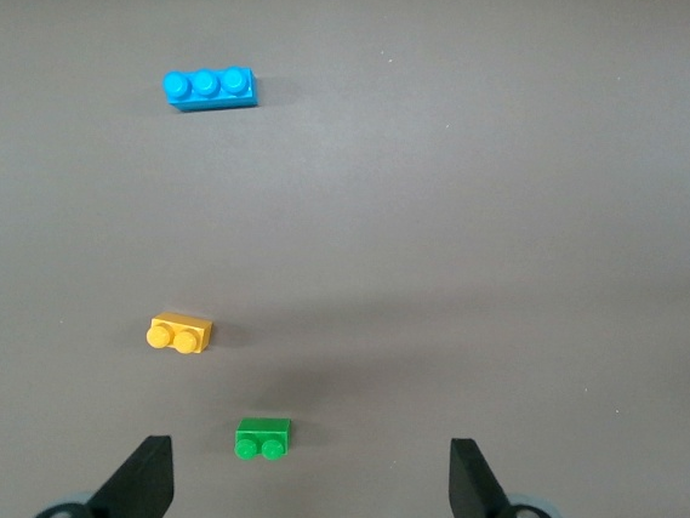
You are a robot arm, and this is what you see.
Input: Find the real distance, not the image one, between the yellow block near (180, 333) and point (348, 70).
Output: 14.4 in
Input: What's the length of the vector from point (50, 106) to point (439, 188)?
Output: 18.7 in
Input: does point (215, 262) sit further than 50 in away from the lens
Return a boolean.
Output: false
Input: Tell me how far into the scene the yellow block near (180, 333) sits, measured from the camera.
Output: 21.2 in
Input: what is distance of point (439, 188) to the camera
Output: 22.7 in
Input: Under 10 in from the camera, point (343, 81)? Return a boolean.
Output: false
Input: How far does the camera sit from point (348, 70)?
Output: 22.1 in
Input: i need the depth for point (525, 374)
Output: 23.8 in
